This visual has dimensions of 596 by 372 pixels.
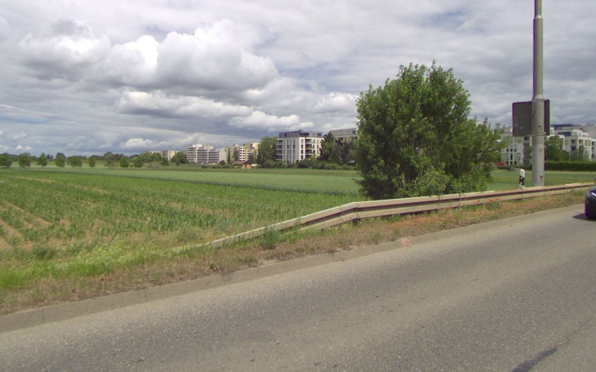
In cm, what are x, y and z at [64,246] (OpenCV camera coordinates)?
(-696, 174, 1288)

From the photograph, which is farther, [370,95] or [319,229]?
[370,95]

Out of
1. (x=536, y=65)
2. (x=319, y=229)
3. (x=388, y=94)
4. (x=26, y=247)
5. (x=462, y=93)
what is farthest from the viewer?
(x=536, y=65)

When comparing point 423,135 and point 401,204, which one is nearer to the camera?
point 401,204

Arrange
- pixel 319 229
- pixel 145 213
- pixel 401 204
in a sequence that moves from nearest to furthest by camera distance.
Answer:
pixel 319 229 → pixel 401 204 → pixel 145 213

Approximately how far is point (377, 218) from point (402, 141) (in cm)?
194

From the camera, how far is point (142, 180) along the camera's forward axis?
180ft

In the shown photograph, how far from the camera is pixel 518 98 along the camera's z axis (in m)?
17.3

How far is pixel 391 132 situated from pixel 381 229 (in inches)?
115

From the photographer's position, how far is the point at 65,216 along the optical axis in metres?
20.0

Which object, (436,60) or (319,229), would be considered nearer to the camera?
(319,229)

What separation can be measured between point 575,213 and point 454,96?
5457 millimetres

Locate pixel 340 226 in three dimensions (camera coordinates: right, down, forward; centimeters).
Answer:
(76, 70, 839)

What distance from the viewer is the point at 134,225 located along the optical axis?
17.3 m

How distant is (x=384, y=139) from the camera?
10598 millimetres

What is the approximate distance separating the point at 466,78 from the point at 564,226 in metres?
3.89

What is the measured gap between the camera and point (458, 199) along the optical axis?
11.4 metres

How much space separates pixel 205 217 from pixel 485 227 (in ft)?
41.4

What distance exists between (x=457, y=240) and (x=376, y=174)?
7.82ft

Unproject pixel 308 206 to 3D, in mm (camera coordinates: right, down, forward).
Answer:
(552, 1098, 25753)

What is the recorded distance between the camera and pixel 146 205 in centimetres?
2397

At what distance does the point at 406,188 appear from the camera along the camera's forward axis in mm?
10887

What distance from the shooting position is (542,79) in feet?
53.9
